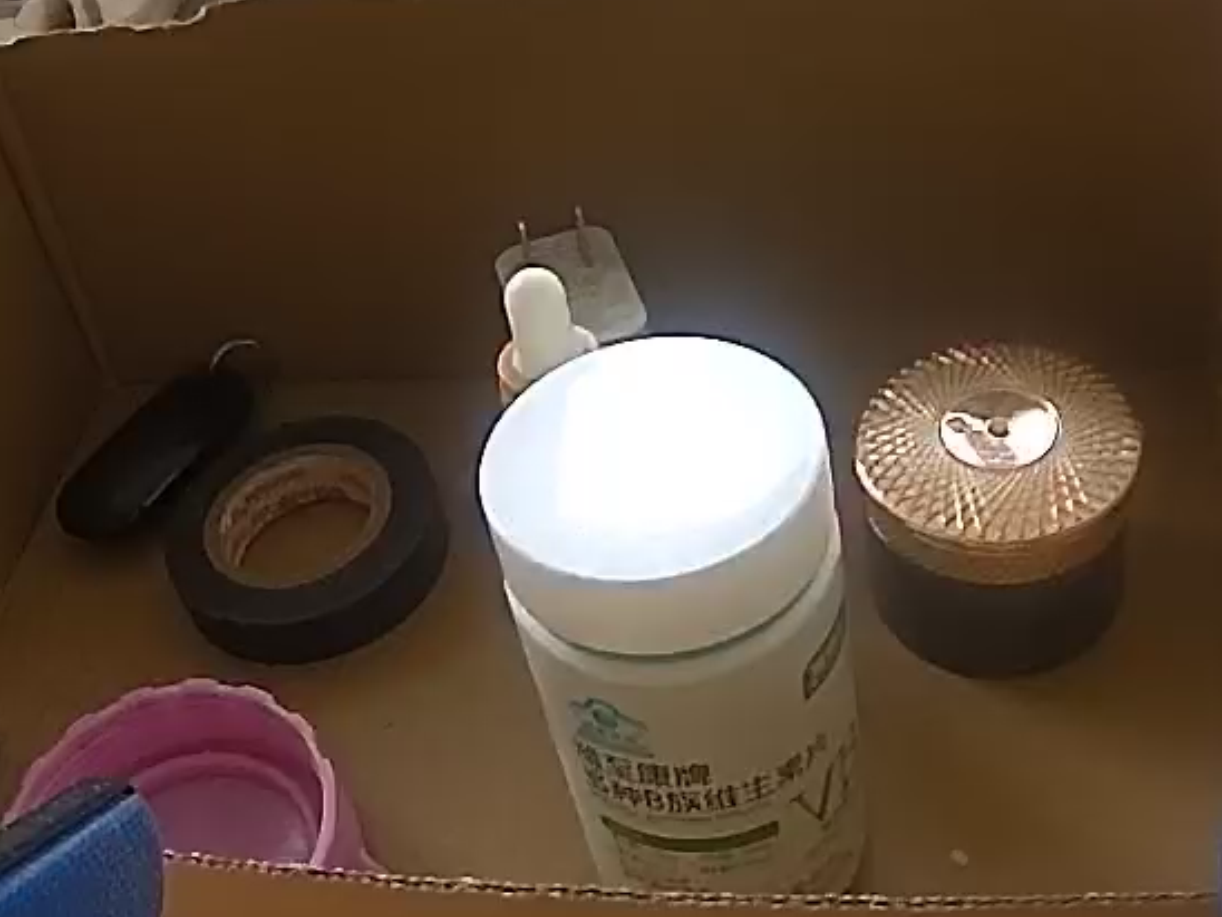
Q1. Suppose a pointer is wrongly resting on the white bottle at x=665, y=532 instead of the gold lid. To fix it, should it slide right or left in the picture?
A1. right

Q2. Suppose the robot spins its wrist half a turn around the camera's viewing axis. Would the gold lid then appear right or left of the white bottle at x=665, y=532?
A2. left

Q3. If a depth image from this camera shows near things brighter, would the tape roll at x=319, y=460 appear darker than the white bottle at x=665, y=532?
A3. yes

